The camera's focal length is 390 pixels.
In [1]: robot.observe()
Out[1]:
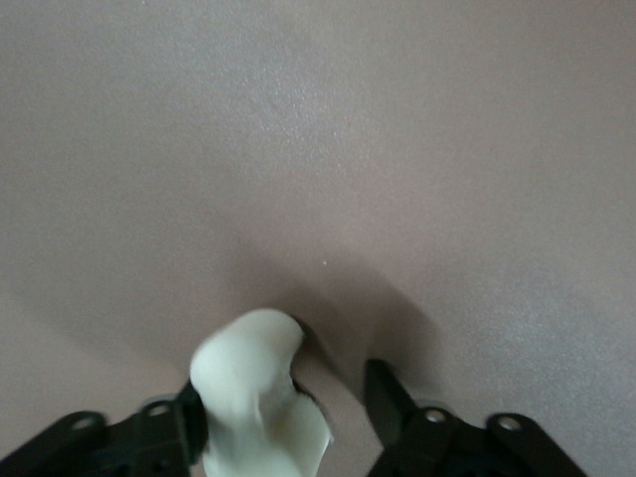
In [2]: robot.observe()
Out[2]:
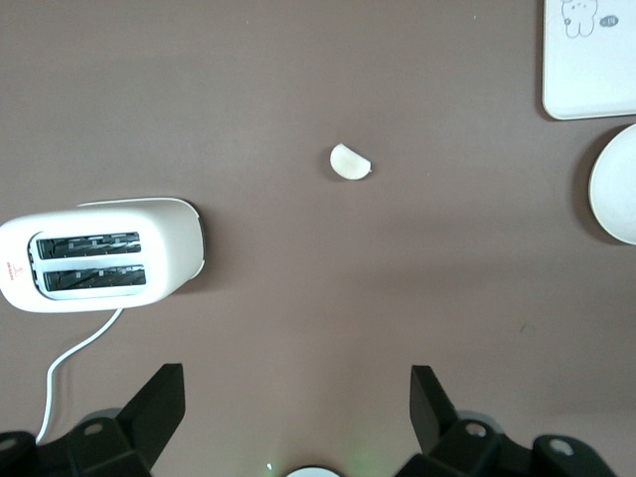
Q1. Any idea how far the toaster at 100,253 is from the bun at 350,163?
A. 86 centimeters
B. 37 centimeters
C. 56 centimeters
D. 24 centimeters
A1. B.

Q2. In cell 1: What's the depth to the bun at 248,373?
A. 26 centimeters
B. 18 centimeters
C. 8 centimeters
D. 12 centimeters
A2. D.

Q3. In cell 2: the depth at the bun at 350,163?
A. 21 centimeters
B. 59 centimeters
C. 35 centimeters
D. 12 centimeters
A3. B.

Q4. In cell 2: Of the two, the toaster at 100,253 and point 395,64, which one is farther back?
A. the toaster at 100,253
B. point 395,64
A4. B.

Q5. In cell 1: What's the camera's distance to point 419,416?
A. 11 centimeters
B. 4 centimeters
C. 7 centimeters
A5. A.

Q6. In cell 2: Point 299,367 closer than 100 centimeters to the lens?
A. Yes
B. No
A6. A.

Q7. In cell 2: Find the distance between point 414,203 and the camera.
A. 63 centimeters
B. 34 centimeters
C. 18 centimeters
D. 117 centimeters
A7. A.

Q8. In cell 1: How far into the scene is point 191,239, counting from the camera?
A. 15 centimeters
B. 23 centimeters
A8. A.

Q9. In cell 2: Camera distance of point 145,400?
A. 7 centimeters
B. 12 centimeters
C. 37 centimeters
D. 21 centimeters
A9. B.

